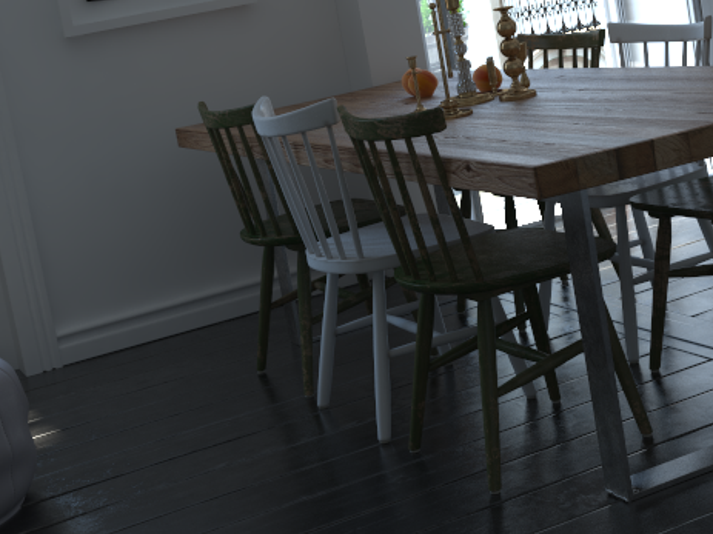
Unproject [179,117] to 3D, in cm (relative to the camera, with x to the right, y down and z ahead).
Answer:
(-61, -52, 465)

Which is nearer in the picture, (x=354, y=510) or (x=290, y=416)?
(x=354, y=510)

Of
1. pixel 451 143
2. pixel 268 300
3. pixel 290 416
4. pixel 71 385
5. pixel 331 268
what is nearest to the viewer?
pixel 451 143

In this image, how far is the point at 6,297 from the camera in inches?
178

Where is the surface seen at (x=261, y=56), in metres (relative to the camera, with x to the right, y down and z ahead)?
(-0.34, -0.75, 4.74)

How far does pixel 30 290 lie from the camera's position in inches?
177

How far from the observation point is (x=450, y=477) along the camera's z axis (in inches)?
119

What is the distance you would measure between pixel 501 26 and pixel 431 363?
956 millimetres

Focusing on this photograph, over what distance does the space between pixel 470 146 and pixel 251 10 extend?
2.07 meters

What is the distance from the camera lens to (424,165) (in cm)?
284

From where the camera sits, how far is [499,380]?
361 cm

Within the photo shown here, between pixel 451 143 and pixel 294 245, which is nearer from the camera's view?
pixel 451 143

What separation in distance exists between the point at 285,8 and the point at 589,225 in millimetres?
2404

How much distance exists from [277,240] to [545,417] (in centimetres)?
91

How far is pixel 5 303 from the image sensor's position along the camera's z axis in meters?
4.59

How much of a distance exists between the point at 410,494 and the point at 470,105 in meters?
1.14

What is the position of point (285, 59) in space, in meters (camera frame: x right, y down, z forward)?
(-0.25, -0.74, 4.78)

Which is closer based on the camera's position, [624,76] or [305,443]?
[305,443]

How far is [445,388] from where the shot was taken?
363 centimetres

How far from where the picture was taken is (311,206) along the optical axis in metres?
3.28

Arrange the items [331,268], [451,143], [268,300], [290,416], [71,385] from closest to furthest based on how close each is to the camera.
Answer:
1. [451,143]
2. [331,268]
3. [290,416]
4. [268,300]
5. [71,385]

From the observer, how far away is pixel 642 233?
397 cm

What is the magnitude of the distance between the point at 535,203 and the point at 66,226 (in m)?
2.13
